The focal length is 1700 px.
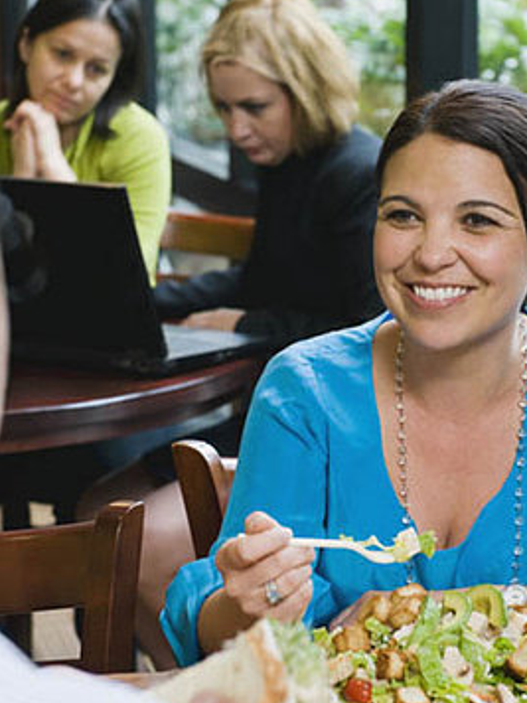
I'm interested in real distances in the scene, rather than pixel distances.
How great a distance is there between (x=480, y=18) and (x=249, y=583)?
7.69ft

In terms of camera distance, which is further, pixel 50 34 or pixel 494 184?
pixel 50 34

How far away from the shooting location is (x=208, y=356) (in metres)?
3.09

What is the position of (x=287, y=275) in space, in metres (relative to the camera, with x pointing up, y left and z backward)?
(0.16, -0.05, -3.53)

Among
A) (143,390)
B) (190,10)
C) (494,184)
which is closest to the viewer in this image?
(494,184)

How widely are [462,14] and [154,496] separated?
1.30 meters

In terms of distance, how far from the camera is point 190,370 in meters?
3.06

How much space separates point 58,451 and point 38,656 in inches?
28.4

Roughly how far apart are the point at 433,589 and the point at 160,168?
7.56ft

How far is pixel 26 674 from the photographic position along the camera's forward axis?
0.76m

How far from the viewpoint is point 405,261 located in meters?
1.99

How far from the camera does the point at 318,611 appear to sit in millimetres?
1863

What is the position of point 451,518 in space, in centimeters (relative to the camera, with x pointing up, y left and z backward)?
(-19, -22, -196)

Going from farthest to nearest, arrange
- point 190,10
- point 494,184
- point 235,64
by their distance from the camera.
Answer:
point 190,10
point 235,64
point 494,184

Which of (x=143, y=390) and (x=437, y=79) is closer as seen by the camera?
(x=143, y=390)

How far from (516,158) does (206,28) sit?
3.89 m

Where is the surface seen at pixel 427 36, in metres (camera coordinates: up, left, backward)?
(0.69, -0.36, -3.71)

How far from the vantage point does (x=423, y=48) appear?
372cm

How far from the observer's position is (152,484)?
3315 millimetres

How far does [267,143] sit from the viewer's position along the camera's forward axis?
353 centimetres

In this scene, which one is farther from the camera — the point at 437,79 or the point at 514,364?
the point at 437,79

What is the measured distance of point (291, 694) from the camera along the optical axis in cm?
91

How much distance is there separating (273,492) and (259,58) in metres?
1.74
